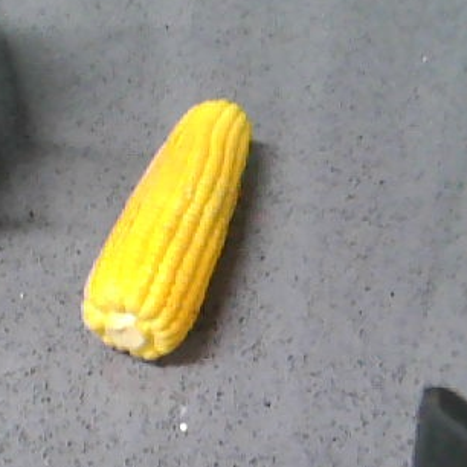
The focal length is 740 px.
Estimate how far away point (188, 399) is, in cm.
31.9
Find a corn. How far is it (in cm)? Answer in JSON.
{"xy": [151, 272], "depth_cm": 31.0}
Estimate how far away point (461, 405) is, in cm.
10.0
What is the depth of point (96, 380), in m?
0.328
